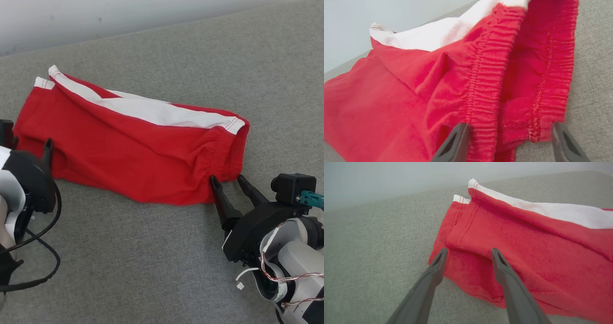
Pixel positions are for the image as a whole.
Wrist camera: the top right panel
Operator: does the camera sit more than 100 centimetres from the point at (333, 2)
Robot: No
Operator: Compute the norm of the vector from the point at (545, 98) to the point at (557, 112).
Robot: 1.0 centimetres
Operator: Could you estimate how far the elastic waistband at (488, 82) is from the camera?
Robot: 10.4 centimetres
Operator: How far into the scene is the point at (545, 100), counting from the camera?
Robot: 10.7 centimetres
Operator: Report the point-to-point distance between the point at (333, 2) and the elastic waistband at (488, 82).
Robot: 53.5 centimetres
Operator: From where the camera is, is the point at (557, 112) the more distant one compared to the point at (388, 123)?
Robot: No
